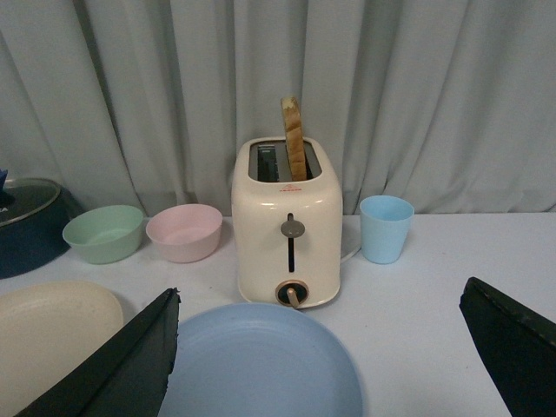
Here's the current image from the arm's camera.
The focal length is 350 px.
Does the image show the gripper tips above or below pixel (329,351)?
above
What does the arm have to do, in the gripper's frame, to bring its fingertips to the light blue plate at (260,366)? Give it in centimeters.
left 2.8, down 25.3 and forward 15.8
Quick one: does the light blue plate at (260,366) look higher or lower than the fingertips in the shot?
lower
